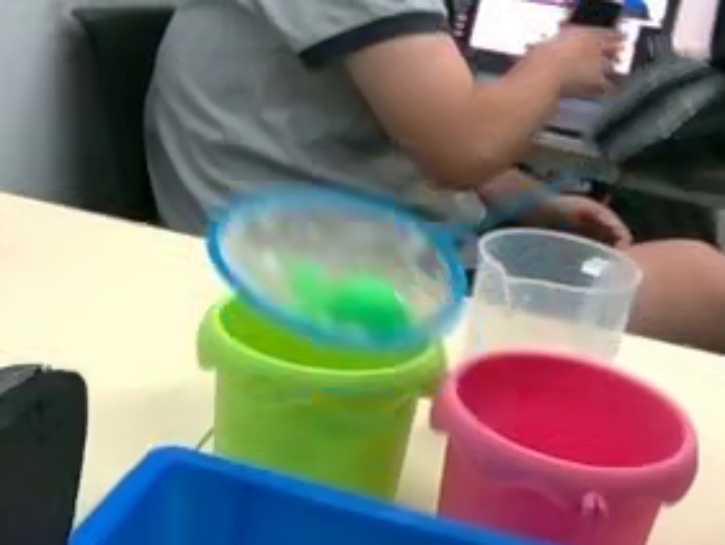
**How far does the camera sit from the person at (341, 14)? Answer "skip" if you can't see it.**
1.010 m

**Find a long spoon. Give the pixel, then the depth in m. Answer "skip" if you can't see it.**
skip

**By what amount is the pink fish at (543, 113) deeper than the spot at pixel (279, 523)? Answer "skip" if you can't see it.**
skip

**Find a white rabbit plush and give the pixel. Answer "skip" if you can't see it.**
skip

